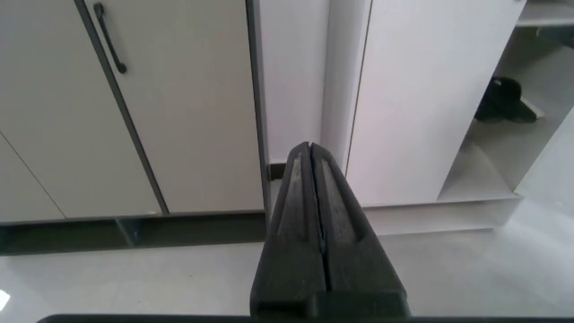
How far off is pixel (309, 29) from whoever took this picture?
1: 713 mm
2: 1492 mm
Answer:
1: 713 mm
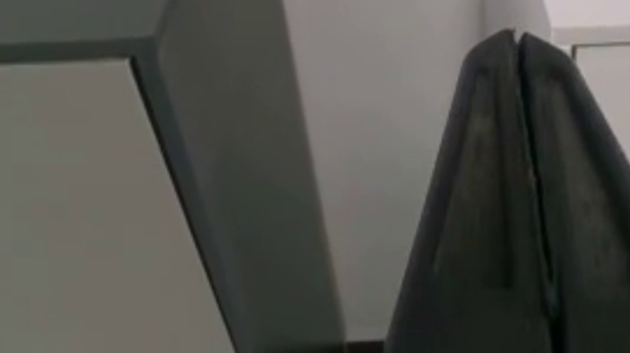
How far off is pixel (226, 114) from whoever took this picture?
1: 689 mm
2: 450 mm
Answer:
2: 450 mm
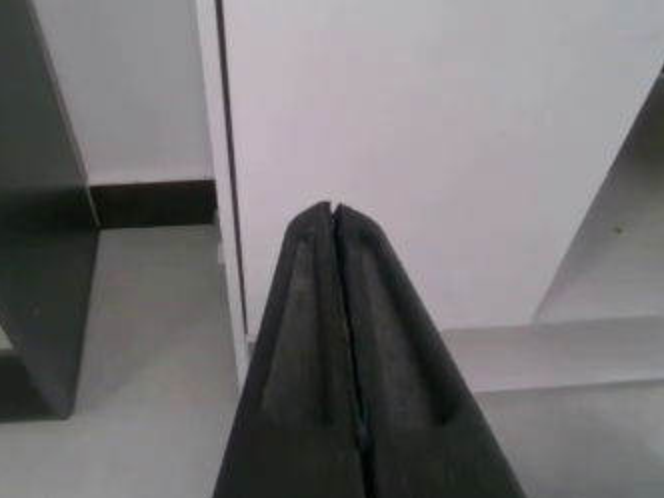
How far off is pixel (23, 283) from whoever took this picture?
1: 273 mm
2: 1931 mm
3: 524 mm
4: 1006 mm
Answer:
3: 524 mm
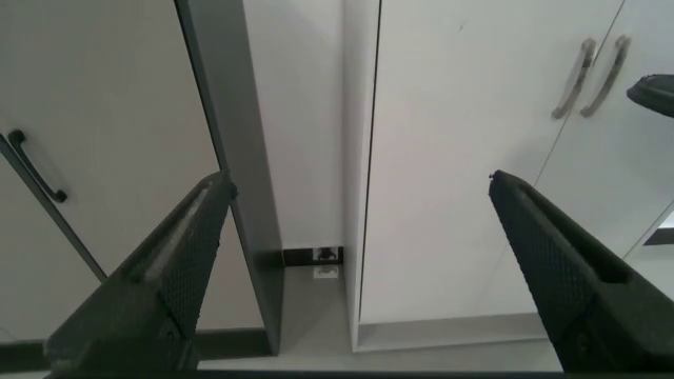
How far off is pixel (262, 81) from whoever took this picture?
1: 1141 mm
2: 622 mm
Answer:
2: 622 mm
